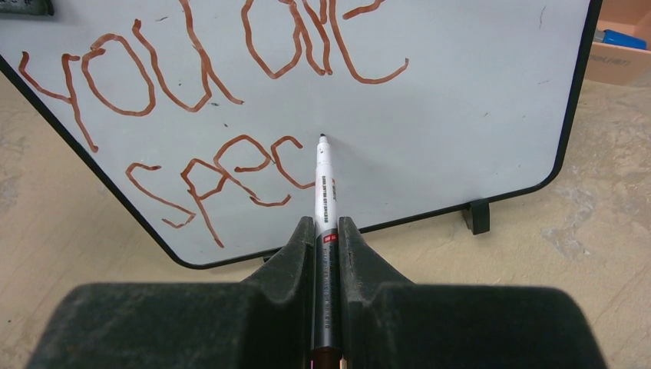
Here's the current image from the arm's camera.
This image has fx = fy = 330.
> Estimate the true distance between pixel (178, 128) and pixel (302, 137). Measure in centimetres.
It's about 7.3 cm.
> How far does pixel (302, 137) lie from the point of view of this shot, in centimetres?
Pixel (302, 137) sits about 20.3 cm away.
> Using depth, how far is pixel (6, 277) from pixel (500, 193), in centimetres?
roughly 45.5 cm
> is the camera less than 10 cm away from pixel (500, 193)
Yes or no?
no
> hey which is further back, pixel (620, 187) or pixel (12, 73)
That's pixel (620, 187).
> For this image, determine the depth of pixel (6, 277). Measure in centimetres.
It's about 32.1 cm away.
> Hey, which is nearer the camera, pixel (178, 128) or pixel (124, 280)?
Pixel (178, 128), by the look of it.
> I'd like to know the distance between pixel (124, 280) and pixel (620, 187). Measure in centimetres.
approx 43.1 cm
